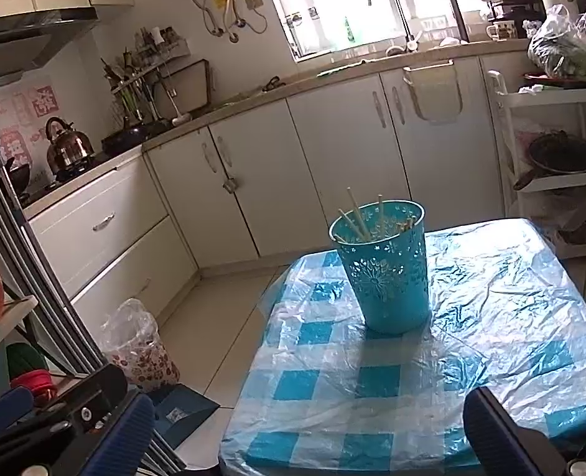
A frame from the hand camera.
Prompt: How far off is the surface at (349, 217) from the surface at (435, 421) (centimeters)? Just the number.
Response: 31.1

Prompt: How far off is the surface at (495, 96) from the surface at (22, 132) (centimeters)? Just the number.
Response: 211.4

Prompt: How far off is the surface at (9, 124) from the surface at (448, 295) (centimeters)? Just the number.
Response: 203.6

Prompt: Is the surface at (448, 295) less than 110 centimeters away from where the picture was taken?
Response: yes

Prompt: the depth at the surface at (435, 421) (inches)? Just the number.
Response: 14.1

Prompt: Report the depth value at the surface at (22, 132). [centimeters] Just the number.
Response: 155.7

